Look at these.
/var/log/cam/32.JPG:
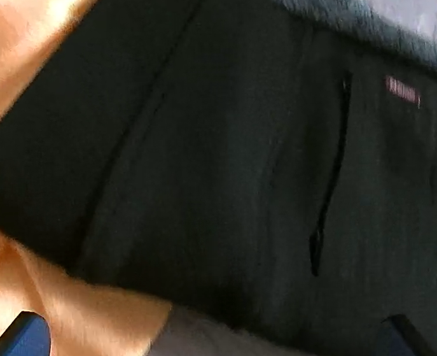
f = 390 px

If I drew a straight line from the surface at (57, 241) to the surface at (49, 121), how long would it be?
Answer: 0.041 m or so.
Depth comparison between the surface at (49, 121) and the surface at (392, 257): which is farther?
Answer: My answer is the surface at (392, 257).
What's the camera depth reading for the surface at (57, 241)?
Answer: It's 0.111 m away.
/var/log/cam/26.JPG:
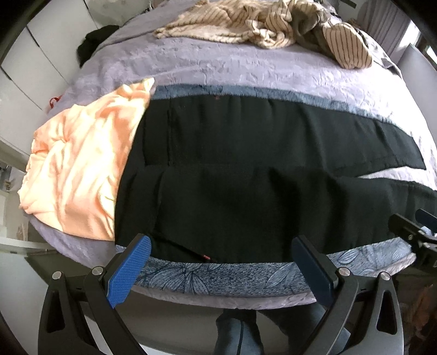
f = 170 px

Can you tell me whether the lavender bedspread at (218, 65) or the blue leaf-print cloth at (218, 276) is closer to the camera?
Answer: the blue leaf-print cloth
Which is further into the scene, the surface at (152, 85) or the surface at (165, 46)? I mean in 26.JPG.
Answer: The surface at (165, 46) is the farther one.
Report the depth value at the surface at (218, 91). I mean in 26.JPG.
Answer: Looks like 0.282 m.
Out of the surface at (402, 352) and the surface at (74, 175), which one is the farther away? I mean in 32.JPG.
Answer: The surface at (74, 175) is deeper.
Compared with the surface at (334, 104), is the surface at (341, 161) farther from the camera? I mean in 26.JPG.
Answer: No
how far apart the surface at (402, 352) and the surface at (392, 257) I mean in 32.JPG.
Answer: I'd say 0.072 m.
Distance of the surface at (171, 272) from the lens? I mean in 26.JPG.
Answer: 0.191 m.
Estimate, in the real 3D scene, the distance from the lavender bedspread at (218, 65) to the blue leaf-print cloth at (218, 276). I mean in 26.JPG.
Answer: It's about 0.415 m.
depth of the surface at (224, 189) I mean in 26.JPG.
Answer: That's 0.220 m.
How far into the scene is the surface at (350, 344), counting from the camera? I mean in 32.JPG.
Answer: Approximately 0.138 m.
